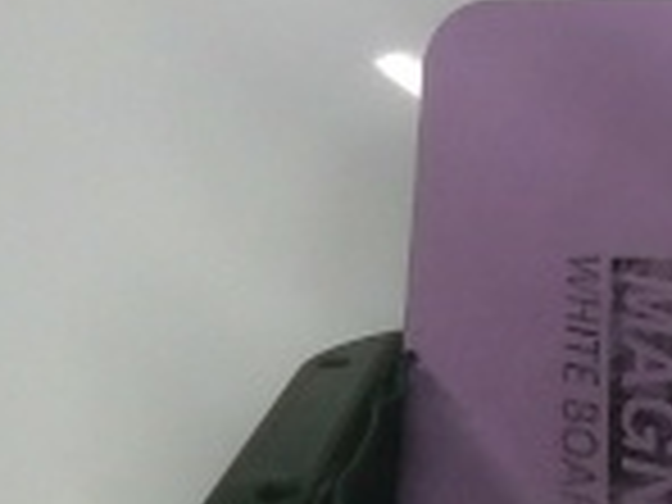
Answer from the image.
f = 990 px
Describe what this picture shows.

A close, blurry view shows a purple whiteboard eraser with dark printed lettering beside a dark gripper finger, against a pale surface with a bright glint.

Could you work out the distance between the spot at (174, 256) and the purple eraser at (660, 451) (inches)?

3.3 inches

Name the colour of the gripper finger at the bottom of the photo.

Dark grey, nearly black.

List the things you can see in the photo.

A purple whiteboard eraser with dark lettering, a dark gripper finger and a pale, plain surface.

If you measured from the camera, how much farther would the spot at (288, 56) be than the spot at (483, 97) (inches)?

2.3 inches

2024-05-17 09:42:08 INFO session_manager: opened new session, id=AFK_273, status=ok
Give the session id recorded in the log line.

AFK_273

